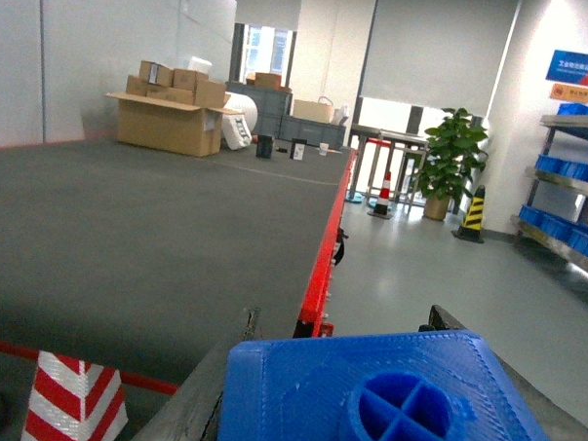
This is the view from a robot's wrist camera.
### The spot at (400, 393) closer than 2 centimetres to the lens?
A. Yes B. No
B. No

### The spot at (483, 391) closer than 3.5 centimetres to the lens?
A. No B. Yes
A. No

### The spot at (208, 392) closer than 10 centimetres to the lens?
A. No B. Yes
B. Yes

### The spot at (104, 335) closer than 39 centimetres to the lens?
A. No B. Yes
A. No

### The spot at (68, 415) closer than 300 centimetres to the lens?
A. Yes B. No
A. Yes

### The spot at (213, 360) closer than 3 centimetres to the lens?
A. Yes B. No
B. No

